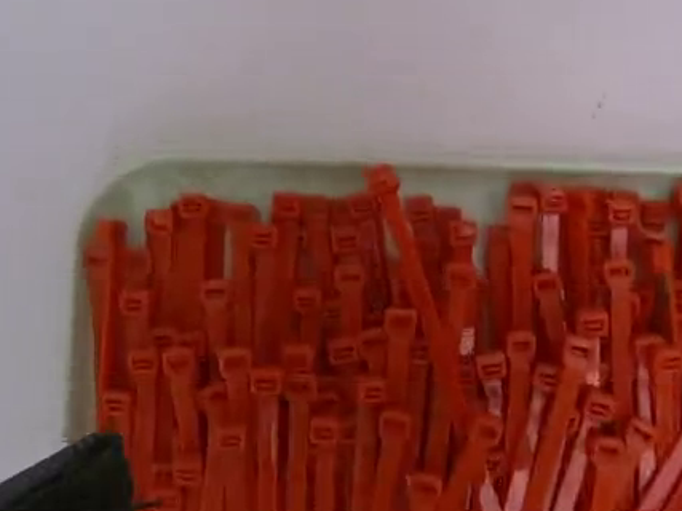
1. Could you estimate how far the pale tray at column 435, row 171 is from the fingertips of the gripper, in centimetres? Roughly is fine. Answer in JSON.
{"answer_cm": 13}
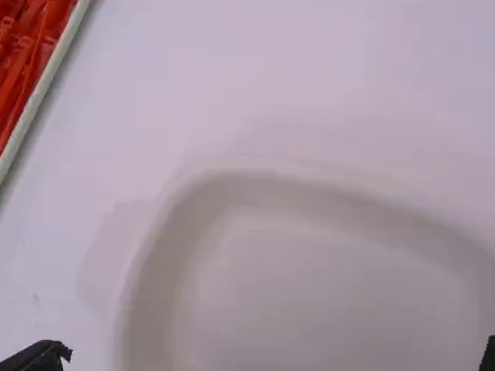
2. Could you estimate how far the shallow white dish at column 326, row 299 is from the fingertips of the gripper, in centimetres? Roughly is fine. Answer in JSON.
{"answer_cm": 14}
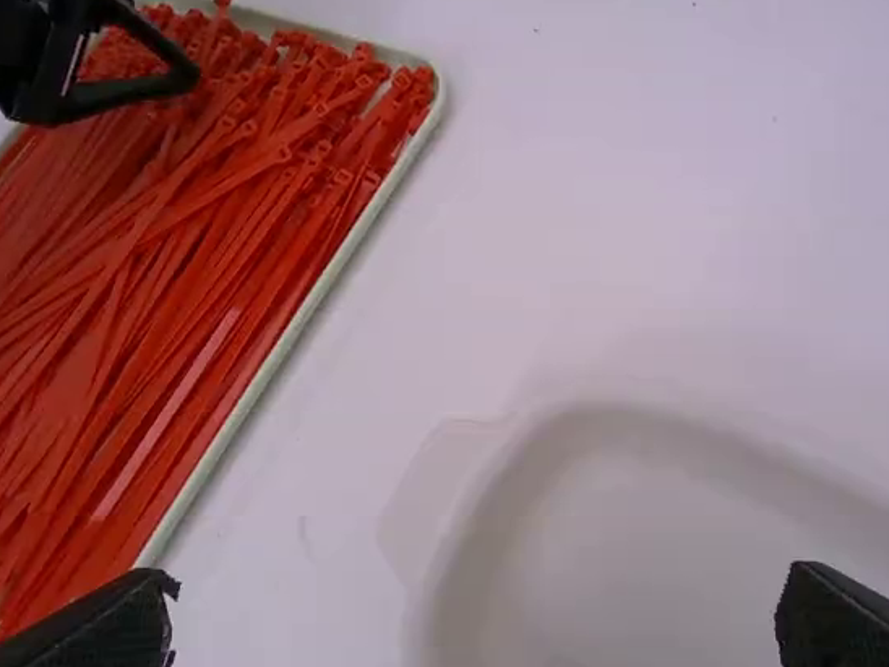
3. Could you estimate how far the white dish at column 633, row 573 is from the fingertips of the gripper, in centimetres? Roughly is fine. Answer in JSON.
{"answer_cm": 16}
